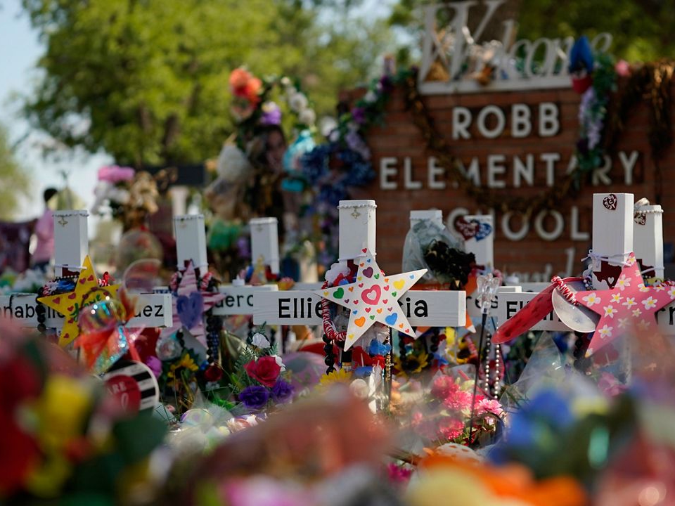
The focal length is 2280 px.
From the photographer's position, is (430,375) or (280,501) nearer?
(280,501)

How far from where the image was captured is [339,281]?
1141cm

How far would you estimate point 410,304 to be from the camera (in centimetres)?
1123

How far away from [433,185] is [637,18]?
21454 millimetres

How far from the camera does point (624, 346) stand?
10509mm

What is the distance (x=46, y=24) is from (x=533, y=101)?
121 ft

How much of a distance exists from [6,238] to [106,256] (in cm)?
159

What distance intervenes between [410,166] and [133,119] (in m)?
37.1

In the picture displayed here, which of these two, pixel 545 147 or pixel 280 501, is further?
pixel 545 147

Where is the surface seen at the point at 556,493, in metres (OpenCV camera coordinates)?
(0.42, 0.46, 4.36)

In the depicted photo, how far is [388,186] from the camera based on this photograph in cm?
2668

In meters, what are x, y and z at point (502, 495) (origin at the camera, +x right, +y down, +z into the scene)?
(0.32, 0.46, 4.35)

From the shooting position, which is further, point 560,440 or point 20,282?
point 20,282

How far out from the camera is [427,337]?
13.5 metres

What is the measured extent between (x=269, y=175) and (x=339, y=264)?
58.6 ft

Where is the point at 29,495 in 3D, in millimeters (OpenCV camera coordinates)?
(-602, 476, 4468)

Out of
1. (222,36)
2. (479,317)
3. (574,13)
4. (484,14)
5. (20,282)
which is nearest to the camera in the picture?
(479,317)

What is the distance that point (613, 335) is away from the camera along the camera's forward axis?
34.7ft

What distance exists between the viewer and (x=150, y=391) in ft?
26.5

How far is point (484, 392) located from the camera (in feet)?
41.2

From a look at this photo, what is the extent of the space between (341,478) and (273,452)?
0.19 metres

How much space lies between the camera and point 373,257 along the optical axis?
11288 millimetres

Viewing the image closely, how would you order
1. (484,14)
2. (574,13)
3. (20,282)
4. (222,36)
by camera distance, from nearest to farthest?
(20,282), (484,14), (574,13), (222,36)
